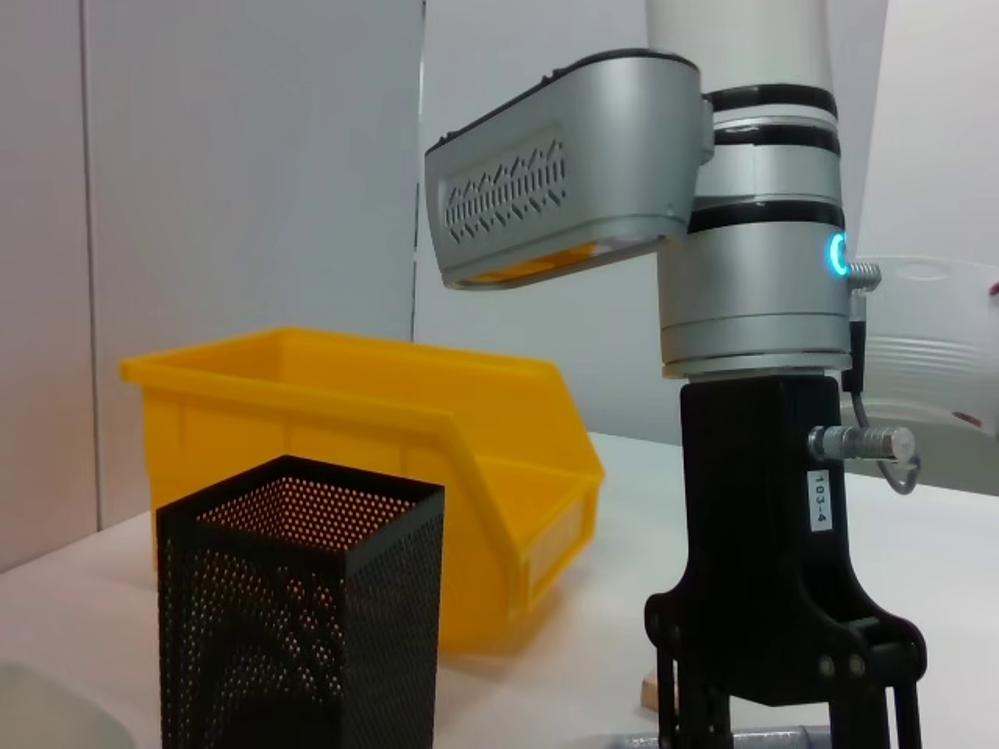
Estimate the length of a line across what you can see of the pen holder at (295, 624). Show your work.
True span ≈ 9.6 cm
Edges: (158, 603), (439, 603)
Span in the image = 439 - 158 = 281 px
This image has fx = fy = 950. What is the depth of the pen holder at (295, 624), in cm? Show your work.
Distance from the camera = focal length × true span / span in the image = 950 × 9.6 / 281 = 32.5 cm
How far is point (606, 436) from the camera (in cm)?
83.1
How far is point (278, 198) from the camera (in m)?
0.699
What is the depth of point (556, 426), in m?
0.529
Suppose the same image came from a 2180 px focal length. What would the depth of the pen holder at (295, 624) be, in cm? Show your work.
Distance from the camera = focal length × true span / span in the image = 2180 × 9.6 / 281 = 74.5 cm
